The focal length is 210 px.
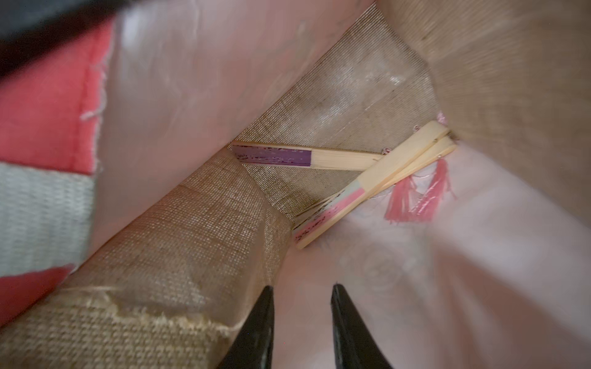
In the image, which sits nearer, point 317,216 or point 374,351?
point 374,351

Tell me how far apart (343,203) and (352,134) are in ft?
0.263

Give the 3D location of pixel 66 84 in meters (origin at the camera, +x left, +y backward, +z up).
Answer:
(0.062, -0.056, 0.024)

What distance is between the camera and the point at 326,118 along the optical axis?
0.247 meters

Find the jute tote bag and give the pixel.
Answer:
(191, 224)

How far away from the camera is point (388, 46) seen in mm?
207

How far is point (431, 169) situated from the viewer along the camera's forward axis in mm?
229

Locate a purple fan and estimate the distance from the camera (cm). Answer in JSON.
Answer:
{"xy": [287, 158], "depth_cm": 26.6}

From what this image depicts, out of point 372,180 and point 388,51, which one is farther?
point 372,180

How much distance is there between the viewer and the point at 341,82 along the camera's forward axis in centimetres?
22.7

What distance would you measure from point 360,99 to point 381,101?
0.078 ft

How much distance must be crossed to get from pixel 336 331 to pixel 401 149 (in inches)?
8.34

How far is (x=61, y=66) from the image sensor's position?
0.177 ft

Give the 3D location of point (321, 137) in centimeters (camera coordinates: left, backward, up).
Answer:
(-2.9, -25.8, 5.1)

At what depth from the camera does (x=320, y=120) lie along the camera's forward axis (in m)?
0.247

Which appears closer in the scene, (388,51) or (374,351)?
(374,351)

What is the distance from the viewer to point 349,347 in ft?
0.220

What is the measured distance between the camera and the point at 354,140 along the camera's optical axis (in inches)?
10.12

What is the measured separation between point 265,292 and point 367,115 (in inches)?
8.41
